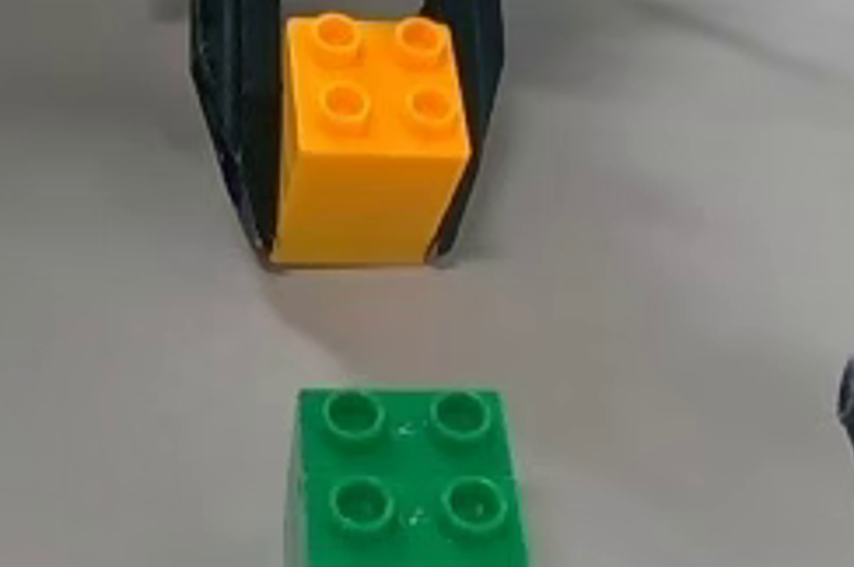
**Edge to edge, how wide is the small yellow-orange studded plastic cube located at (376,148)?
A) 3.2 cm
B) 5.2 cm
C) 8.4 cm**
A) 3.2 cm

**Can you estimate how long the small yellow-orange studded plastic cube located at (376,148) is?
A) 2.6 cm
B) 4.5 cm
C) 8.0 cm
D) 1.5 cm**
B) 4.5 cm

